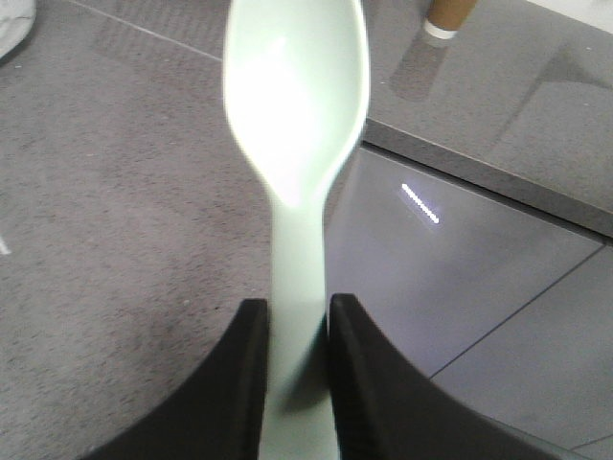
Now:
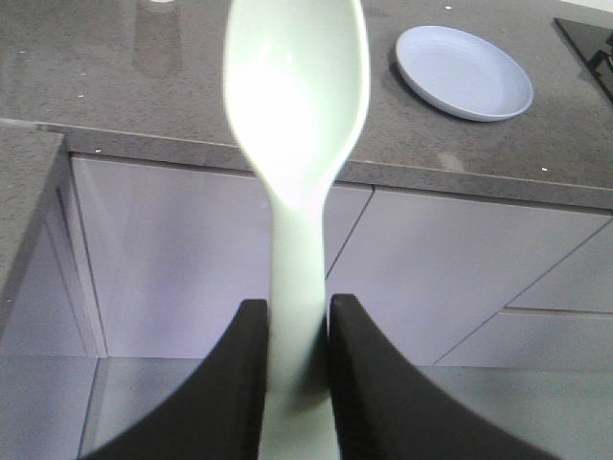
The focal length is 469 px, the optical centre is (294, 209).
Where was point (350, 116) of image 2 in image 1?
moved
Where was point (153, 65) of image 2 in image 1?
[434, 87]
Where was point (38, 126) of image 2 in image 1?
hidden
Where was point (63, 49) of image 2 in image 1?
hidden
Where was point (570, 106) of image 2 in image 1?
out of view
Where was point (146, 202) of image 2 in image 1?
[390, 197]
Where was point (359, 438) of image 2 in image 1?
on the gripper
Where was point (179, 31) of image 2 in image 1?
[454, 64]
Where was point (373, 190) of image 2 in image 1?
[605, 242]
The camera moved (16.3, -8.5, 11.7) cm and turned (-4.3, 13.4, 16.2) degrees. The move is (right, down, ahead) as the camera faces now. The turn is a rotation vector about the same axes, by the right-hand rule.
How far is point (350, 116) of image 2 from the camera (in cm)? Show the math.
Same point in image 1: it moved, so can't triangulate
Depth by eye ≈ 13.0 cm
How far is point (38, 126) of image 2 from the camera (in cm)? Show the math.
Same point in image 1: hidden, so can't triangulate
Depth by eye ≈ 52.7 cm
